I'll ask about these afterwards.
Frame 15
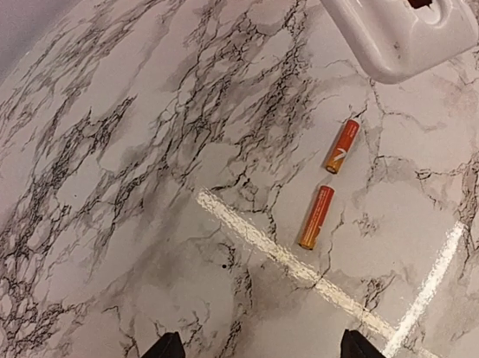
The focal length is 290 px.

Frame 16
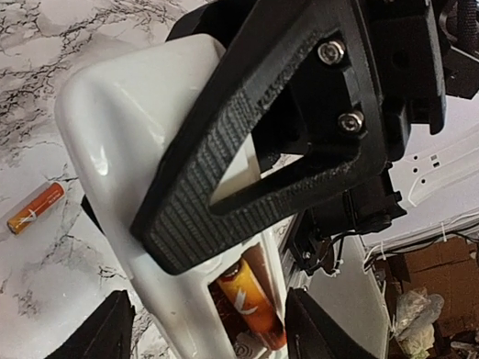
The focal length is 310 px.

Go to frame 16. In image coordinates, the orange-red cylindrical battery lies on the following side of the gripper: left.
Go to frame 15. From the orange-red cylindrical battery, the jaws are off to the left as seen in the photo.
